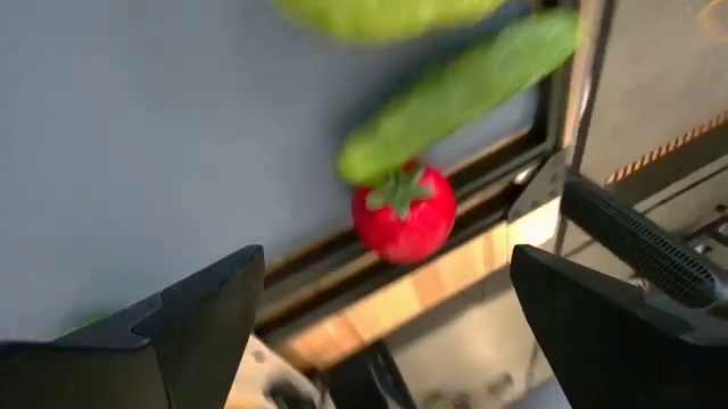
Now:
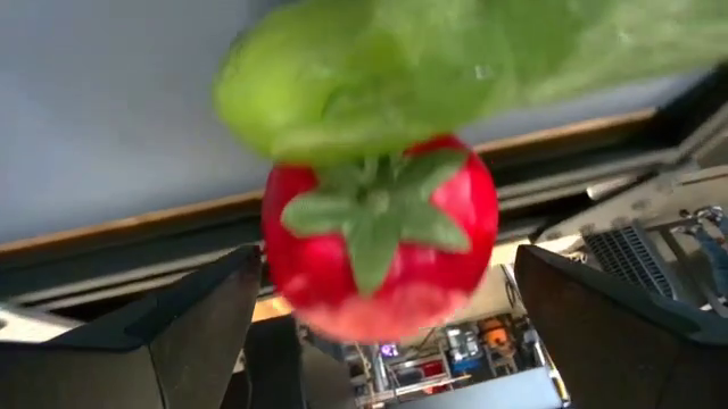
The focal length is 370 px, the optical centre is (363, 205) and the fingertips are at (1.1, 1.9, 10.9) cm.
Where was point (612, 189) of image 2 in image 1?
[531, 173]
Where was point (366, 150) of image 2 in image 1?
[388, 170]
